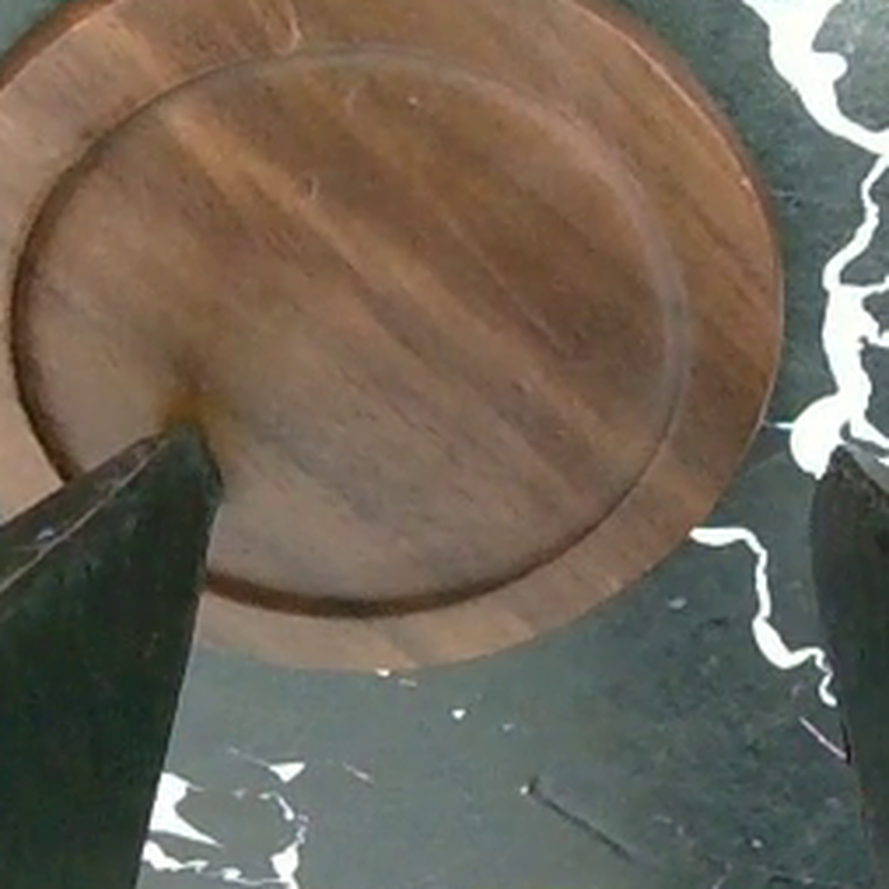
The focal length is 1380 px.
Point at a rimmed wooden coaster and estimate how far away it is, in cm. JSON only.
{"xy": [351, 197], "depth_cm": 13.3}
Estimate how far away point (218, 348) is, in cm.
14.1
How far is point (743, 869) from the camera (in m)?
0.199
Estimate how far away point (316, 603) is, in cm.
15.9
